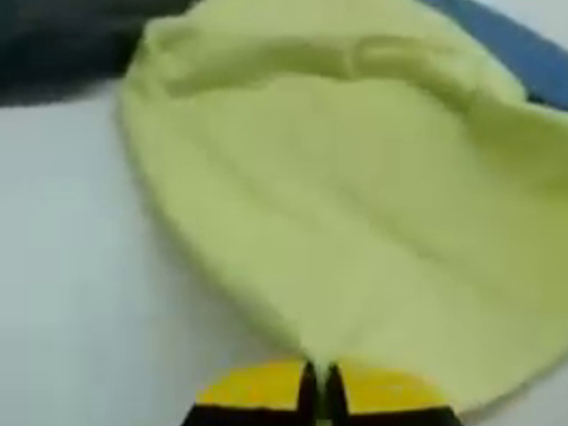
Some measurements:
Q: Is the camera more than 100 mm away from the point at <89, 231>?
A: Yes.
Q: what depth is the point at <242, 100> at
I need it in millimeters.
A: Maybe 264 mm.
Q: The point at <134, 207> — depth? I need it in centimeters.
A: 22.1 cm.
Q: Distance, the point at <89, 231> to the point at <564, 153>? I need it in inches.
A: I'd say 11.3 in.
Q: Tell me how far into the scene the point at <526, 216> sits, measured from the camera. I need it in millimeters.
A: Estimated at 270 mm.
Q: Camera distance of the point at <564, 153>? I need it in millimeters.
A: Around 259 mm.
